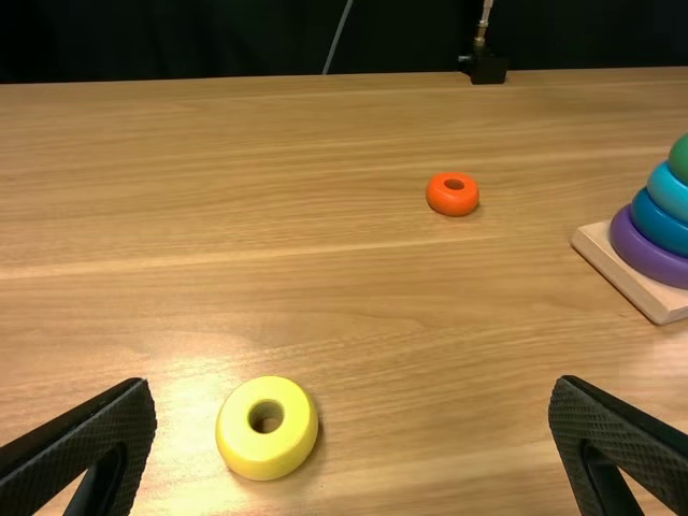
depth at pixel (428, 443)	0.21 m
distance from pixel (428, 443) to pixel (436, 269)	0.13 m
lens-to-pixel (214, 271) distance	0.29 m
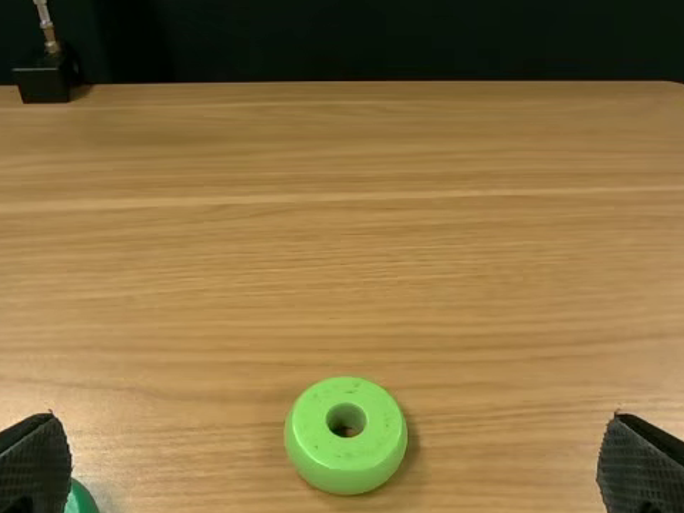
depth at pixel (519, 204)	0.42 m
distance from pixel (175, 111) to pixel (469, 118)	0.28 m
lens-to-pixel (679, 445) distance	0.08 m
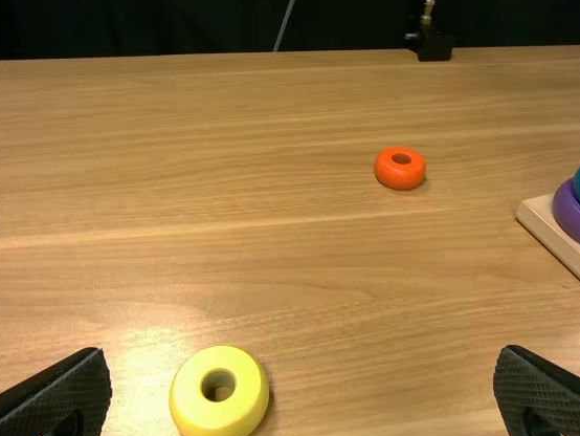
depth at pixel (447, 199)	0.34 m
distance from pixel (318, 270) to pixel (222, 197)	0.11 m
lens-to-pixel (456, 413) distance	0.20 m
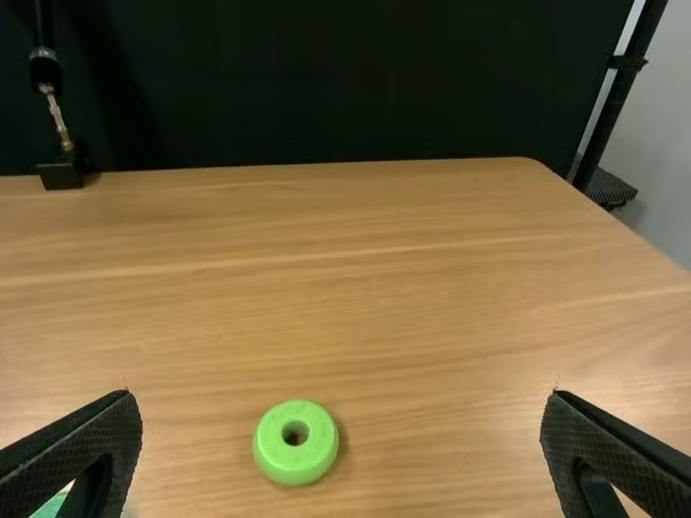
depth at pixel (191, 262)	0.43 m
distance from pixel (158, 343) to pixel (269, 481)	0.15 m
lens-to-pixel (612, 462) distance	0.07 m
